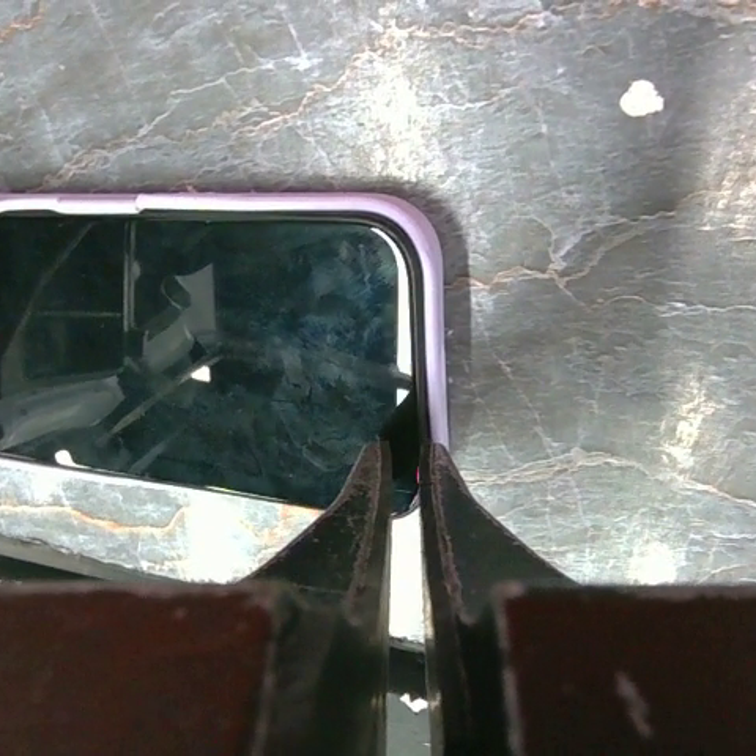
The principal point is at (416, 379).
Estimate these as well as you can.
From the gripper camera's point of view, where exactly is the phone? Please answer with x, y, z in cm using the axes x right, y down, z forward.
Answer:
(-5.3, -1.2, 16.3)
